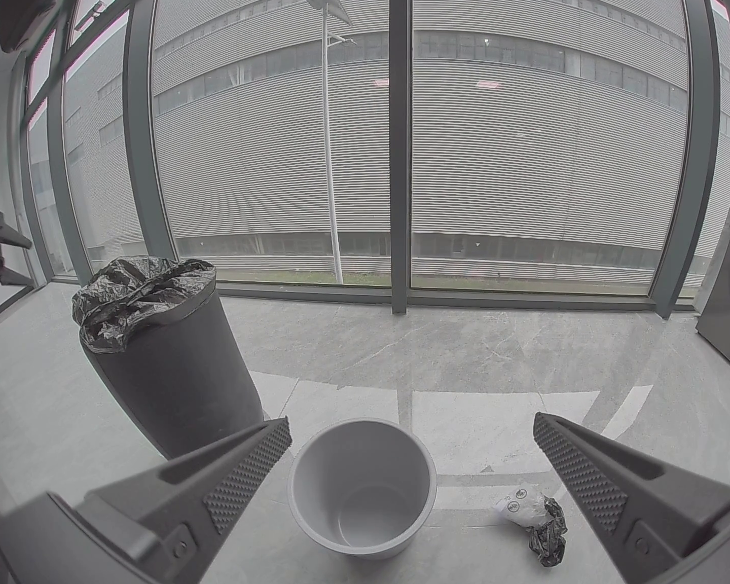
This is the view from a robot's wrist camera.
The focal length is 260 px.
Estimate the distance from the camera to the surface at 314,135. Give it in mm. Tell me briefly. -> 977 millimeters from the camera.
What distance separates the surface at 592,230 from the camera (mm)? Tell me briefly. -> Maybe 847 millimeters.
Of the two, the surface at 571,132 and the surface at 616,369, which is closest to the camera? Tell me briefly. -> The surface at 616,369 is in front.
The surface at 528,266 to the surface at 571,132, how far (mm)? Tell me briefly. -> It's about 590 millimeters.
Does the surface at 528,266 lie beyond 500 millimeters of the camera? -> Yes.
